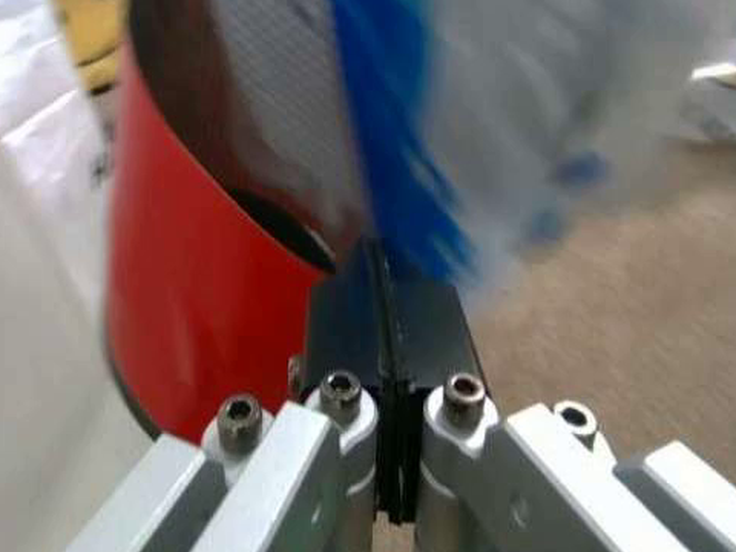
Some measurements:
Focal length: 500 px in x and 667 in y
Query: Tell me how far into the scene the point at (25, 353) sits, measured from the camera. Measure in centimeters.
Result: That's 38.8 cm.
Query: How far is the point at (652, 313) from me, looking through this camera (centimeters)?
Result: The depth is 57.8 cm.
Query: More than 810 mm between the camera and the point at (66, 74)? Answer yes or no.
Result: No
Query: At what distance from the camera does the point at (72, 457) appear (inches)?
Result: It's 16.8 in away.
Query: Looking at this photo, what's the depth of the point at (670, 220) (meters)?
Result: I'd estimate 0.661 m.
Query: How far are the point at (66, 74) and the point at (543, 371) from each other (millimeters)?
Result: approx 507 mm
